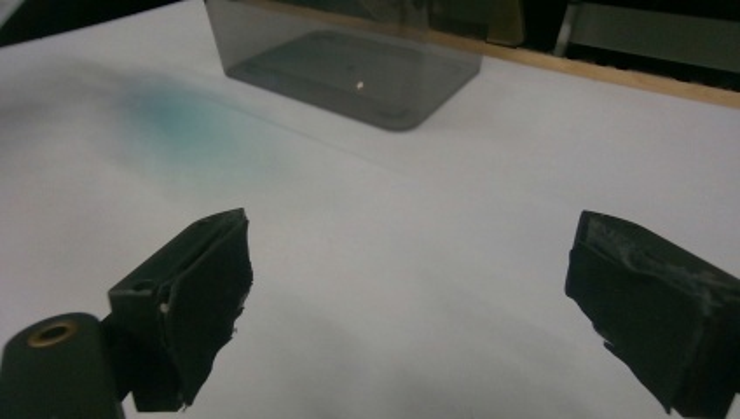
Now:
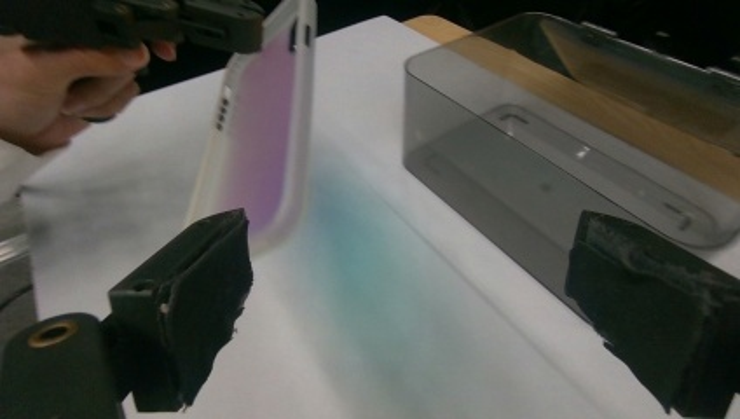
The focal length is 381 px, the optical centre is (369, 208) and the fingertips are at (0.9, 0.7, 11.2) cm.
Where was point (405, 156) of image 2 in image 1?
[227, 70]
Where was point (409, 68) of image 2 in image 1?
out of view
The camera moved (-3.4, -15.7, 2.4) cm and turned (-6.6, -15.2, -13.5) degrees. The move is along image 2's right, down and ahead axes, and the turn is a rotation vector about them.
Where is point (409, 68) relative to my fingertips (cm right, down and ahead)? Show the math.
Match in image 1: out of view, so can't triangulate
Estimated depth ~ 30.2 cm
Right of the camera = (x - centre x) * depth / focal length = (409 - 369) * 30.2 / 381 = 3.2 cm
Down from the camera = (y - centre y) * depth / focal length = (68 - 208) * 30.2 / 381 = -11.1 cm
Offset = (right, down, depth) - fingertips = (3.2, -11.1, 30.2) - (0.9, 0.7, 11.2) = (2.3, -11.8, 19.0) cm
Between the fingers? no
